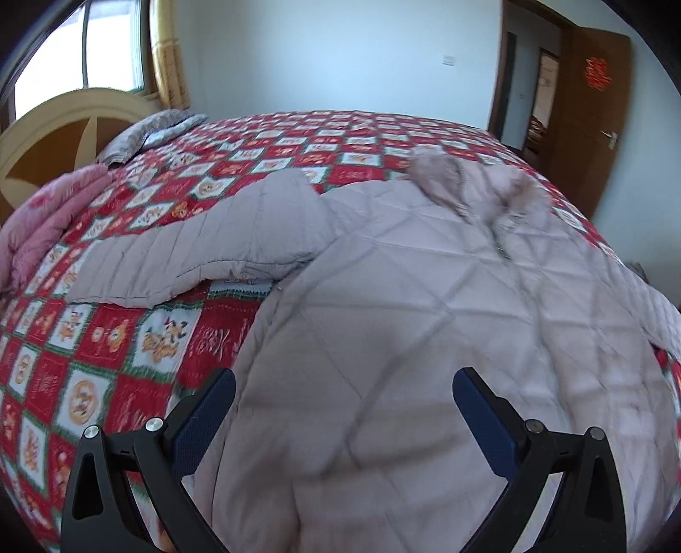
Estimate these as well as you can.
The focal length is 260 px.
At which pixel can you see the large pale pink quilted jacket, and how far away, in cm? Not visible? Then just say NOT_FOUND. -> 404,306, 20.3 cm
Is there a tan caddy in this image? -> Nope.
